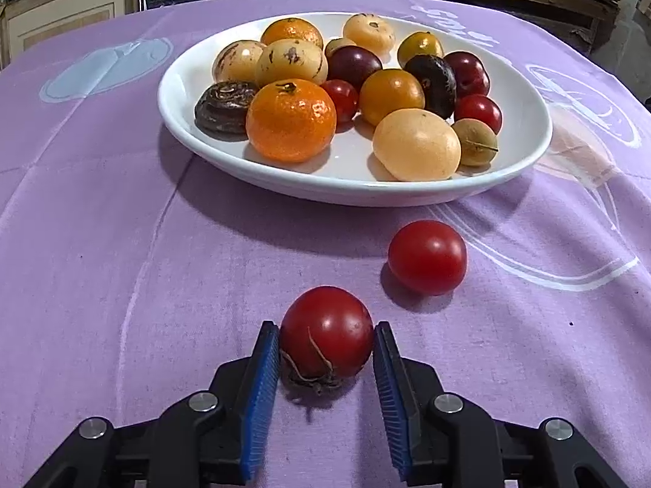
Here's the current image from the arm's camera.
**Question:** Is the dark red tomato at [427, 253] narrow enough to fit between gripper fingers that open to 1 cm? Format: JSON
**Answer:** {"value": false}

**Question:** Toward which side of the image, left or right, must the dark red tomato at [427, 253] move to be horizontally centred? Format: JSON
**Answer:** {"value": "left"}

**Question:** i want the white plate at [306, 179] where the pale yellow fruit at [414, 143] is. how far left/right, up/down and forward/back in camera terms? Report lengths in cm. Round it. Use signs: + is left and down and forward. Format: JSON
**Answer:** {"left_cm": -5, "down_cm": -2, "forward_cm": 3}

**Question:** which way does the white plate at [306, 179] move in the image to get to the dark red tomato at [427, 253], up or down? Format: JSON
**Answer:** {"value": "down"}

